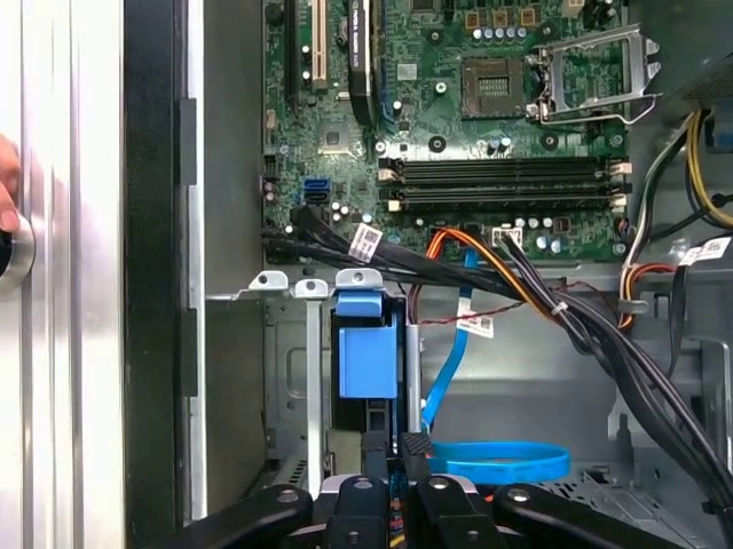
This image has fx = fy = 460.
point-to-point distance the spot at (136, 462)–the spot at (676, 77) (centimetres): 33.7
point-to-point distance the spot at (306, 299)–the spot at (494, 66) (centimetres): 23.5
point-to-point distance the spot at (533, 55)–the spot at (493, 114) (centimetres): 5.0
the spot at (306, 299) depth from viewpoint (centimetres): 17.4
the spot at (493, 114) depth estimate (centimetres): 31.1
